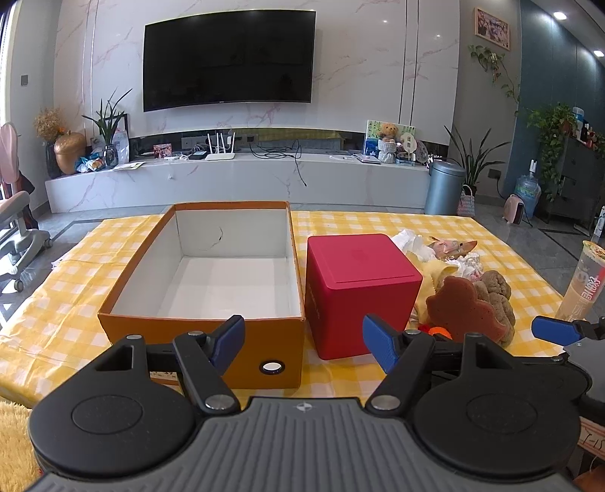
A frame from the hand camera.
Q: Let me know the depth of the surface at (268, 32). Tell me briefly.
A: Roughly 4.5 ft.
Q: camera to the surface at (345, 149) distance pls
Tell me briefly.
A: It's roughly 6.4 ft from the lens.
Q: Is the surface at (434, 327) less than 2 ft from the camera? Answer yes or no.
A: Yes
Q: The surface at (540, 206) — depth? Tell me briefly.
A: Maybe 6.9 ft.
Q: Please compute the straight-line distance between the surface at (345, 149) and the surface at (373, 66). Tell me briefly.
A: 2.2 ft or so.
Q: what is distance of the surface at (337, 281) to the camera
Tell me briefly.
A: It's about 0.9 ft away.
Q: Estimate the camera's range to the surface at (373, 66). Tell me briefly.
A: Around 5.3 ft.
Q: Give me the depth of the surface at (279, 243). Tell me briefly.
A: Maybe 1.6 ft.
